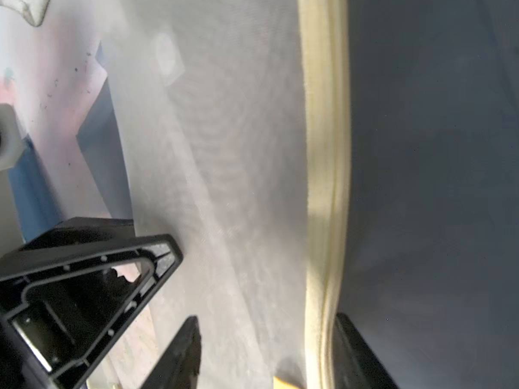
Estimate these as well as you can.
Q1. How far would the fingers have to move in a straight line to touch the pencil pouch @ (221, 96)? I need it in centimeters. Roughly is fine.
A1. Around 8 centimeters

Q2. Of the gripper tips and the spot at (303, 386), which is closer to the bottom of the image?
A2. The spot at (303, 386)

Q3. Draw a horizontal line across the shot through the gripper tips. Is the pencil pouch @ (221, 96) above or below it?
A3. Above

